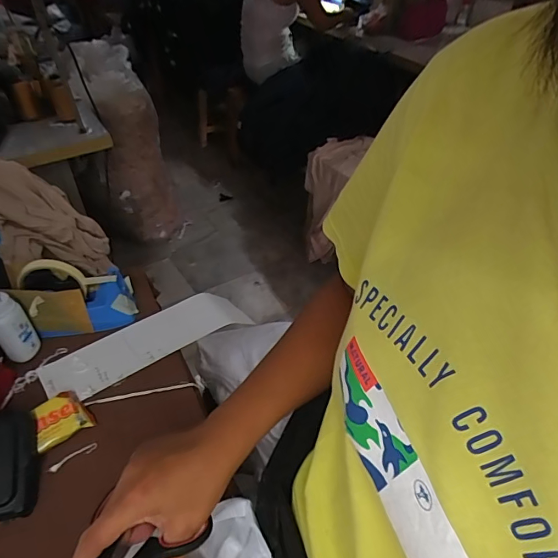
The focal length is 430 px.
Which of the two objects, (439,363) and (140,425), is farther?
(140,425)

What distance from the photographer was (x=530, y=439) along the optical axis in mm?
166

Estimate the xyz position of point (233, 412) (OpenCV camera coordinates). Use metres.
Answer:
(-0.040, 0.114, 0.353)

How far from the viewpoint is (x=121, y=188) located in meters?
1.72

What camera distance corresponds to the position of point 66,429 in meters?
0.47

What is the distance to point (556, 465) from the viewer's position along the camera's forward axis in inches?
6.15

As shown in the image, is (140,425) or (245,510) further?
(140,425)

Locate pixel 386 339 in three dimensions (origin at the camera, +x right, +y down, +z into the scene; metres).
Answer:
(0.058, 0.034, 0.233)

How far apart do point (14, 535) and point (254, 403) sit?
296mm

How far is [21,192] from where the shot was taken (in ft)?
2.37

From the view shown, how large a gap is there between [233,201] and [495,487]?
2163mm

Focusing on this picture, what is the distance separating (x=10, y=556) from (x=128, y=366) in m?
0.24

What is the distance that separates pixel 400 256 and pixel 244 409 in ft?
0.64

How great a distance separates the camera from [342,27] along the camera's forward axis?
2212 mm

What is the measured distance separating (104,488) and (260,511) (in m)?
0.19

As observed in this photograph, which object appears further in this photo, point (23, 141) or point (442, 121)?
point (23, 141)

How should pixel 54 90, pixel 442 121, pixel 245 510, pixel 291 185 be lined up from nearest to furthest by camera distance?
pixel 442 121 → pixel 245 510 → pixel 54 90 → pixel 291 185

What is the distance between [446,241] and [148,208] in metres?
1.81

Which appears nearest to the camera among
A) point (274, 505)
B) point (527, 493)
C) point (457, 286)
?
point (527, 493)

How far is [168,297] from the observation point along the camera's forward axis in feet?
5.88

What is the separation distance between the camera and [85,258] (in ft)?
2.66

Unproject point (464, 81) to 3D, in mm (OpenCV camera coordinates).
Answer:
(95, -101, 233)

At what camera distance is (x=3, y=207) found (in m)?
0.68
